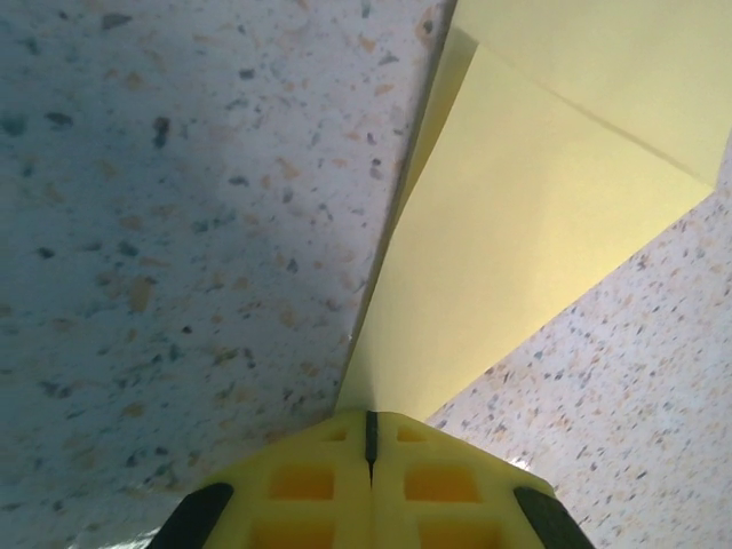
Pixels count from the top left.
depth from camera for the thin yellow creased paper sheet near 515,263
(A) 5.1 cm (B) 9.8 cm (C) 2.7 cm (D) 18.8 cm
(B)
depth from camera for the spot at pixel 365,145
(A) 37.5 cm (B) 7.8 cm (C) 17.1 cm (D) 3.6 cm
(B)
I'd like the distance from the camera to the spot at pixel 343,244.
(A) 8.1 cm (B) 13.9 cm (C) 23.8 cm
(A)
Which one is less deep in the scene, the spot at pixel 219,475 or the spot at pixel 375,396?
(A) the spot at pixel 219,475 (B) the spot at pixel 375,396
(A)
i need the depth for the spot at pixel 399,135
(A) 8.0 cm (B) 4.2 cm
(A)
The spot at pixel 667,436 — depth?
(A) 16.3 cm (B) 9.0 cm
(A)
